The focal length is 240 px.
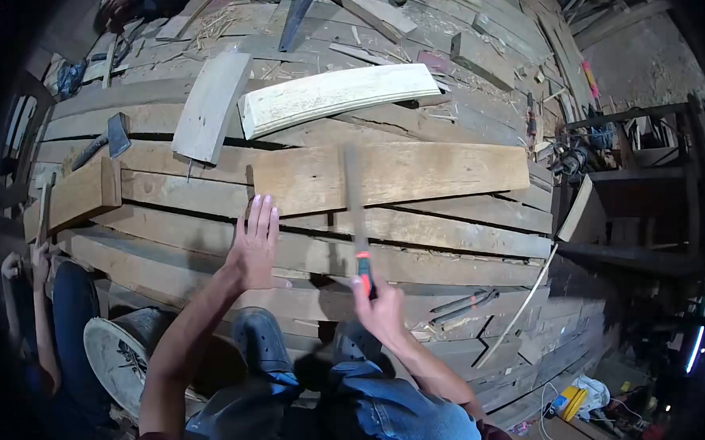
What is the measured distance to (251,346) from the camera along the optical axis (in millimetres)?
422

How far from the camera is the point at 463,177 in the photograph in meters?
0.48

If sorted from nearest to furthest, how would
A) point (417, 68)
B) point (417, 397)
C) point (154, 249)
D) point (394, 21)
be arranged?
point (417, 397) → point (154, 249) → point (417, 68) → point (394, 21)

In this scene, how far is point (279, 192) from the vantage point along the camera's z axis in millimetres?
402

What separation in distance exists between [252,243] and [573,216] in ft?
3.48

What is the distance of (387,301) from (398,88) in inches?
17.84

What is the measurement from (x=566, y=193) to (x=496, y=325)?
64.5cm

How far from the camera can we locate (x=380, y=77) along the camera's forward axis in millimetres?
486

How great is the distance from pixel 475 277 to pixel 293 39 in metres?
0.86

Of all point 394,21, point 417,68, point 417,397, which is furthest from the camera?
point 394,21

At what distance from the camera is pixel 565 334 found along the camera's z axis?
92.7 cm

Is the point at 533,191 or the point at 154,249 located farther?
the point at 533,191

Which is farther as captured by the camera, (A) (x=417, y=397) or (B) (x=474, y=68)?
(B) (x=474, y=68)

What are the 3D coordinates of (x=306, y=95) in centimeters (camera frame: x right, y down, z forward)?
(-9.6, -25.4, 44.4)

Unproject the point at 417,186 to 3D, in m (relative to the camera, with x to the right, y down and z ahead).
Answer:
(0.124, -0.065, 0.455)

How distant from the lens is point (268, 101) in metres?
0.42

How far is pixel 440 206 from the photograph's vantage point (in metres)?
0.55

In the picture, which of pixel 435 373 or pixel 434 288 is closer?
pixel 435 373

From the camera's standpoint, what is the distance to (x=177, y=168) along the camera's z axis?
0.41 meters

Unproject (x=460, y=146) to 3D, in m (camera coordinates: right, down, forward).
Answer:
(0.232, -0.162, 0.477)

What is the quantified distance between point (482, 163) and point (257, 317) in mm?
589

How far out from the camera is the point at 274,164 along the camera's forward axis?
402 mm

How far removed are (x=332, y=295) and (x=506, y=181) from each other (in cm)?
49.4
